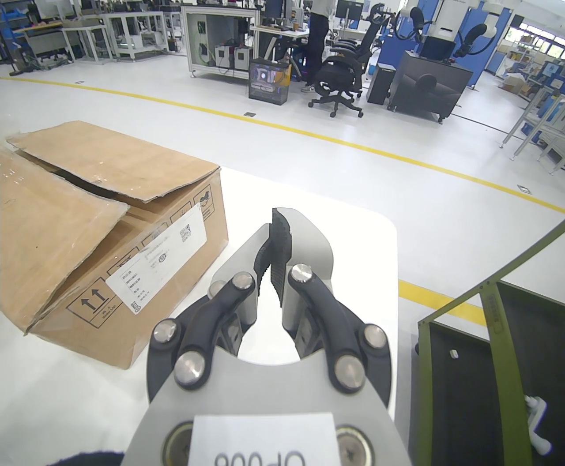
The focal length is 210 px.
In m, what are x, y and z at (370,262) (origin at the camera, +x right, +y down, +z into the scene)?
(0.183, 0.066, 0.389)

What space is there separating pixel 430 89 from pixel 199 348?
11.504 ft

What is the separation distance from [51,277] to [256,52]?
3.44 meters

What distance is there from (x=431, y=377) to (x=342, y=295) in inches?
25.07

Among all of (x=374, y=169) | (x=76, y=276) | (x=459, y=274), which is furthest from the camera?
(x=374, y=169)

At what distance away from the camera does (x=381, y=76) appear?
2769 millimetres

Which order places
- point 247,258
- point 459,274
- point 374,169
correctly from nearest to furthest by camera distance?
point 247,258, point 459,274, point 374,169

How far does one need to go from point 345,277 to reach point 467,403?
0.77 metres

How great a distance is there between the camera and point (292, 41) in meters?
2.70

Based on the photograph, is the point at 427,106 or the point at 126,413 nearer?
the point at 126,413

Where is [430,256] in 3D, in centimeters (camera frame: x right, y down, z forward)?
(93.3, 16.6, 119.1)

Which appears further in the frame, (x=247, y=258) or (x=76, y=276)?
(x=76, y=276)

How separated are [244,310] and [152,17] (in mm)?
6433

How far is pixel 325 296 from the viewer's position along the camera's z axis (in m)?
0.08

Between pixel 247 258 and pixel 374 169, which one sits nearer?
pixel 247 258

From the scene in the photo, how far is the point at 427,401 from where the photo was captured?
608 mm

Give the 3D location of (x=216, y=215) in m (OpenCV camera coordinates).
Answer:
(-0.083, -0.018, 0.316)

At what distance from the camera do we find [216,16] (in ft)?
9.14

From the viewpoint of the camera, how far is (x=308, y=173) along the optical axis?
1653 millimetres

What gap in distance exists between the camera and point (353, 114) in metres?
2.60

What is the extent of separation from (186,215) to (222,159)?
1568mm

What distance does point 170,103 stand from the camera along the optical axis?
2.42m

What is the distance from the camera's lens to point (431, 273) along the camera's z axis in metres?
1.11
